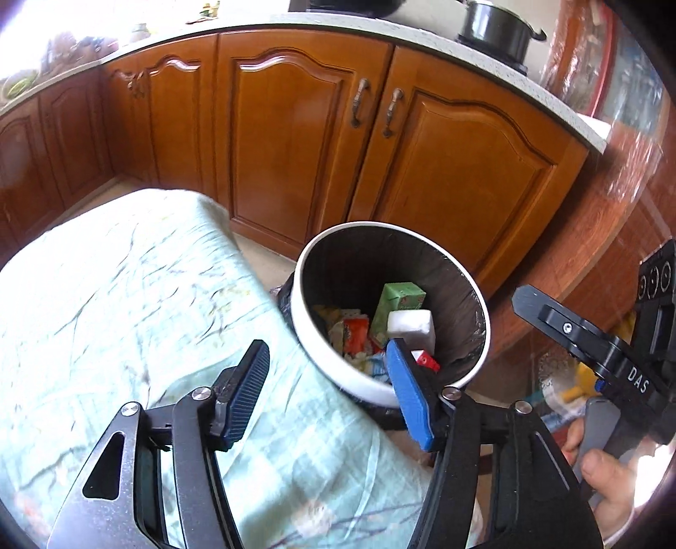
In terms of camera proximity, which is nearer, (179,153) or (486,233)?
(486,233)

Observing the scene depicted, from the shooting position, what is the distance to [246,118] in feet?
1.87

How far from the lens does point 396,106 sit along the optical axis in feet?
1.38

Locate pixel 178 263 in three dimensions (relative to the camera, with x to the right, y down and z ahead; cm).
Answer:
(-15.0, -1.4, 23.8)

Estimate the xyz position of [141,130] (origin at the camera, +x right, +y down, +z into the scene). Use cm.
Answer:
(-75.1, -60.0, 74.0)

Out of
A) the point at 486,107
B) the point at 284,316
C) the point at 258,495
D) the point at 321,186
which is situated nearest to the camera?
the point at 258,495

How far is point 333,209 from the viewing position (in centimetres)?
65.5

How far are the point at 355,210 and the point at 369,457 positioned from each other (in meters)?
0.57

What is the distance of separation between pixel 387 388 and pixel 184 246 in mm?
238

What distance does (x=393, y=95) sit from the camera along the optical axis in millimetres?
404

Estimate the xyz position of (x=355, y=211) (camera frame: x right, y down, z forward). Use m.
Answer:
(0.076, -0.165, 0.637)

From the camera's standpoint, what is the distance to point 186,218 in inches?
10.86

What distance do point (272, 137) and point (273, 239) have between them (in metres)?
0.34

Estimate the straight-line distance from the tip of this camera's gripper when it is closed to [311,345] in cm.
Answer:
6.5

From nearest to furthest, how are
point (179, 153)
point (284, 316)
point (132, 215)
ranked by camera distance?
point (284, 316) < point (132, 215) < point (179, 153)

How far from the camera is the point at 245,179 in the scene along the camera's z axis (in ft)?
2.34

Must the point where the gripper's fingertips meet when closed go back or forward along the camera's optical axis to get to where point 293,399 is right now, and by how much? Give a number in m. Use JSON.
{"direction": "forward", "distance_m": 0.045}

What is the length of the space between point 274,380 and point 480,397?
80.6cm

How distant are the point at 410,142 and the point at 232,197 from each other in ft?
1.88

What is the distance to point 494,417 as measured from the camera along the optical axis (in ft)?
0.21

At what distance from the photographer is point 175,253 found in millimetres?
244

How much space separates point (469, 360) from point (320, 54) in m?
0.59

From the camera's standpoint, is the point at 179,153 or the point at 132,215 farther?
the point at 179,153

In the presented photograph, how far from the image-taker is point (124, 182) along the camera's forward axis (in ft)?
3.42

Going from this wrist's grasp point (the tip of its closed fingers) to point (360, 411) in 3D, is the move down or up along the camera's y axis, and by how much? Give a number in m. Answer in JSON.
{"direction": "down", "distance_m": 0.070}

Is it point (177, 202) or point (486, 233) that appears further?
point (486, 233)

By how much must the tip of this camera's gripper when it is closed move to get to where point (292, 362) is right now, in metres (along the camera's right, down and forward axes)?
(-0.025, 0.031, 0.063)
